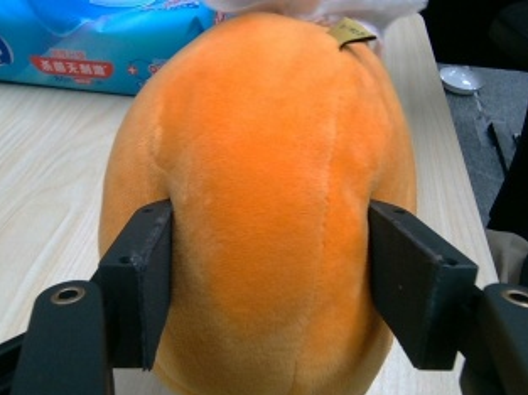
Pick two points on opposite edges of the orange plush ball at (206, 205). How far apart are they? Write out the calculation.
True size ≈ 6.7 cm
Edges: (105, 195), (367, 221)
Apparent size = √((367 − 105)² + (221 − 195)²) = 263 px
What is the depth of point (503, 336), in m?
0.053
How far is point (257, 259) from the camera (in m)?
0.076
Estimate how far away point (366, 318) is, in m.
0.085
